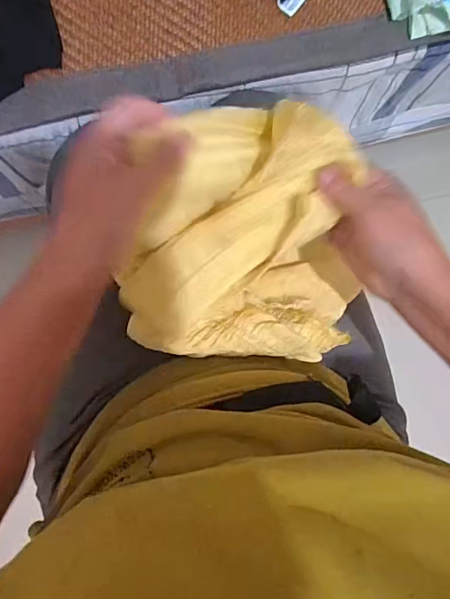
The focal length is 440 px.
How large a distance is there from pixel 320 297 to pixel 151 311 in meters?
0.16

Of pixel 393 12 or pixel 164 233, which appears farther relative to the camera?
pixel 393 12

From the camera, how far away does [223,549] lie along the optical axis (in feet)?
0.61

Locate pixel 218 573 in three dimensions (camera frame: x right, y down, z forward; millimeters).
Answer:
(-3, 110, 179)

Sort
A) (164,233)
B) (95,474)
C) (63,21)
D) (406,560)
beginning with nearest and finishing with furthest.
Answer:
(406,560), (95,474), (164,233), (63,21)

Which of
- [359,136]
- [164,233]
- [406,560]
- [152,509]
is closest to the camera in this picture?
[406,560]

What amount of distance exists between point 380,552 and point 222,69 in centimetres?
49.1

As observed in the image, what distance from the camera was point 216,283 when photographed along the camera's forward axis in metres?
0.35

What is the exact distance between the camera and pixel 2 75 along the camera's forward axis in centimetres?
47.1

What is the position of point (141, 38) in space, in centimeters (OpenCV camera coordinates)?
(-9.2, -28.8, 49.0)

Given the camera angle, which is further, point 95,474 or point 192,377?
point 192,377

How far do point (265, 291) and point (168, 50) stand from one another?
0.30m

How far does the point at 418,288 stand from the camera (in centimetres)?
30.8

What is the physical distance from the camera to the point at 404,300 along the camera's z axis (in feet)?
1.04

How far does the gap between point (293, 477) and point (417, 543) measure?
5.6 cm

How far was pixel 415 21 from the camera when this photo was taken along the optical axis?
50.3 cm

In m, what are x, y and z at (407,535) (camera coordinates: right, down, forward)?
(0.074, 0.096, 0.179)

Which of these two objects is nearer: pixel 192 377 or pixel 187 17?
pixel 192 377

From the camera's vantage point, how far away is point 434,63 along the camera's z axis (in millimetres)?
575

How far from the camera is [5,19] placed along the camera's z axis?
1.527 ft

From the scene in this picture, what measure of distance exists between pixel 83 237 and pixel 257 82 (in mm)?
356

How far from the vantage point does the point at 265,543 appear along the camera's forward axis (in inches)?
7.28

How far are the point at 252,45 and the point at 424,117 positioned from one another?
38.5 centimetres
